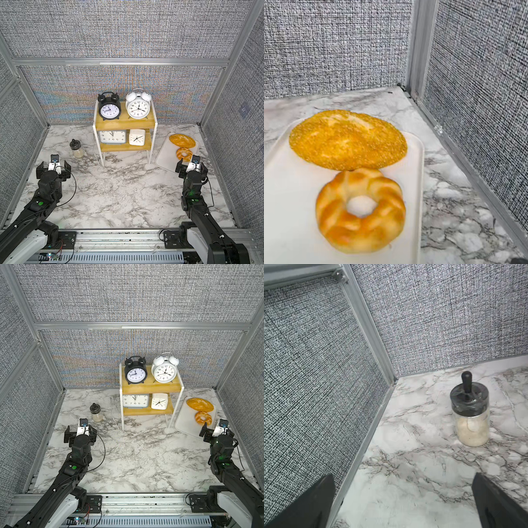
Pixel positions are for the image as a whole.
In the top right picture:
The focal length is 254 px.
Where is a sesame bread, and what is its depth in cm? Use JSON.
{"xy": [346, 144], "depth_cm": 33.5}
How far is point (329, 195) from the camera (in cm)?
29.2
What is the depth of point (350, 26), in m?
0.495
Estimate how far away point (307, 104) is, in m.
0.492
